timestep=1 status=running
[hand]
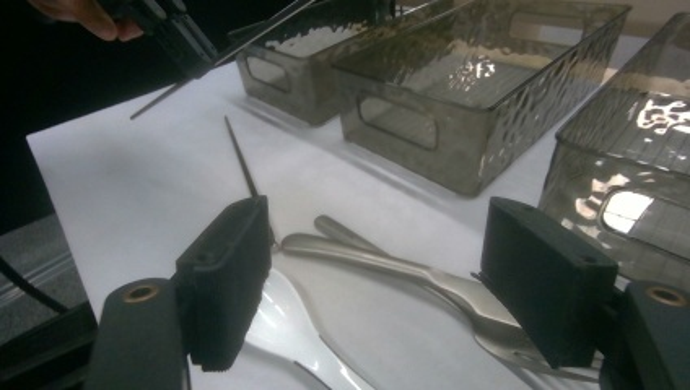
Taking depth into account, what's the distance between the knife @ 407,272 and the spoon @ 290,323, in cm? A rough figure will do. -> Estimated: 8 centimetres.
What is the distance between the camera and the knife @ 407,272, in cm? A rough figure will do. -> It's about 22 centimetres away.
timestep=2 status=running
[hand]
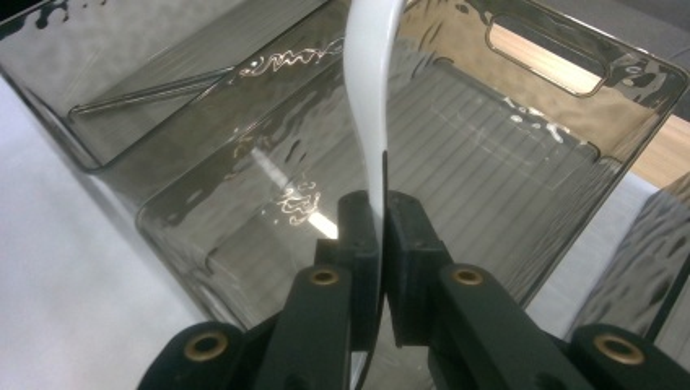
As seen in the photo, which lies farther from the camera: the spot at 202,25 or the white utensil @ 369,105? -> Farther: the spot at 202,25
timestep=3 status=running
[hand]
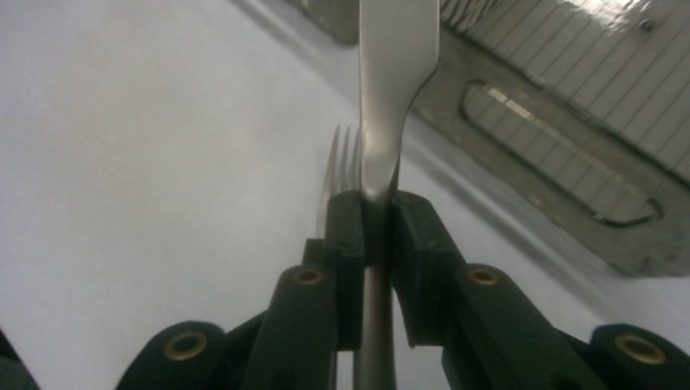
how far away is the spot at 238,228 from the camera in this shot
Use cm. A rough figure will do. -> Looks like 19 centimetres.
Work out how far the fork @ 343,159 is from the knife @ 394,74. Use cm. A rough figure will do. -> I'd say 12 centimetres.
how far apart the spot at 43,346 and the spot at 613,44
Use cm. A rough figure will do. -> About 36 centimetres apart.
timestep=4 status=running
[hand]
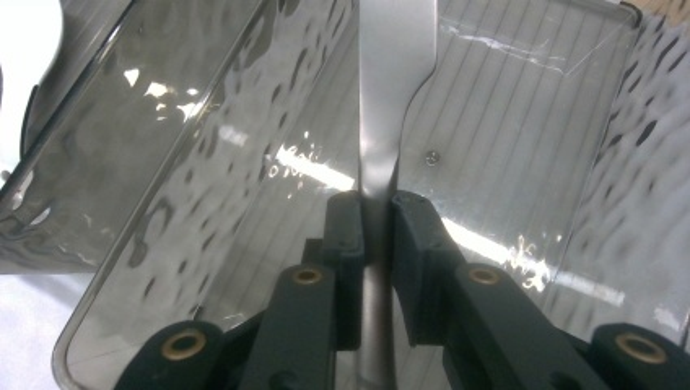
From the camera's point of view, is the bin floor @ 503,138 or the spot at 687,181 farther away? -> The bin floor @ 503,138, I'd say.
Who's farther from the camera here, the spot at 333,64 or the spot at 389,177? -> The farther one is the spot at 333,64.
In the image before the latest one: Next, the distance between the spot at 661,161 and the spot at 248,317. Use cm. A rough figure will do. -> It comes to 23 centimetres.
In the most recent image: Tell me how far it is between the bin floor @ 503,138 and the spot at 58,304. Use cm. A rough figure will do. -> About 24 centimetres.
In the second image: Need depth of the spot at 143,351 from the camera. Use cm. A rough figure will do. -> It's roughly 21 centimetres from the lens.
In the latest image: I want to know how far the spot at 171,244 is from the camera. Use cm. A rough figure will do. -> That's 13 centimetres.
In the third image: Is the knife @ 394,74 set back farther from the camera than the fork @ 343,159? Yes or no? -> No
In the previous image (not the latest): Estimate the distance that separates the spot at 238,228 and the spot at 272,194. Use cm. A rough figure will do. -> Around 3 centimetres.
